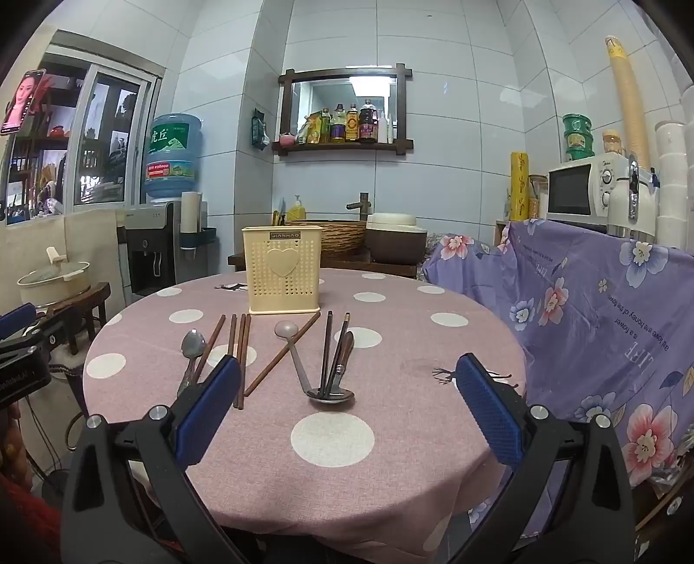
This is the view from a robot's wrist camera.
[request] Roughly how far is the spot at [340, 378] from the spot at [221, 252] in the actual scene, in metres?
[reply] 1.075 m
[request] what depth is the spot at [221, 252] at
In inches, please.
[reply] 45.4 in
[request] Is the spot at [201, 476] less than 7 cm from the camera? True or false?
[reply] False
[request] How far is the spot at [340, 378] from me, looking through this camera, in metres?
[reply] 0.285 m
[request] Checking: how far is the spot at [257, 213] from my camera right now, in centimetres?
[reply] 131.5 cm
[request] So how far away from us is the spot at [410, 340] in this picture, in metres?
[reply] 0.386 m
